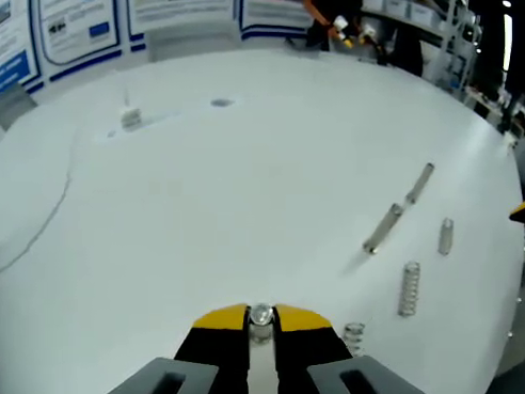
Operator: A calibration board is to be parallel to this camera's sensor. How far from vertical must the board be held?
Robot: Approx. 46 degrees.
